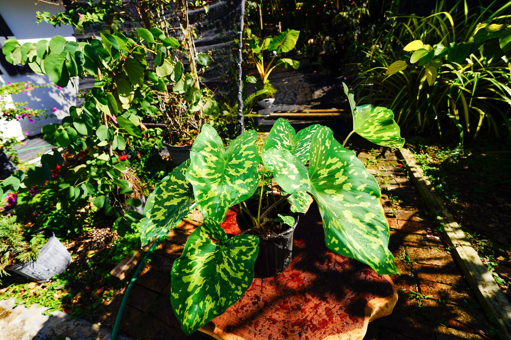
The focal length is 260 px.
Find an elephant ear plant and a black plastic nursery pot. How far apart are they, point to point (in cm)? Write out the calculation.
Elephant ear plant: at (244, 179), depth ≈ 57.0 cm
Black plastic nursery pot: at (272, 249), depth ≈ 71.1 cm
Gap across the image ≈ 21.0 cm
Depth gap = 71.1 - 57.0 = 14.1 cm
Total distance = √(gap across the image² + depth gap²) = √(21.0² + 14.1²) = 25.3 cm
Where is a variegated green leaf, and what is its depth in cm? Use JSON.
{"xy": [341, 200], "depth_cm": 53.0}
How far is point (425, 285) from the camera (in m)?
0.922
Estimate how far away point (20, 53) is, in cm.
69.9
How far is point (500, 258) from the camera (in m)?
0.981
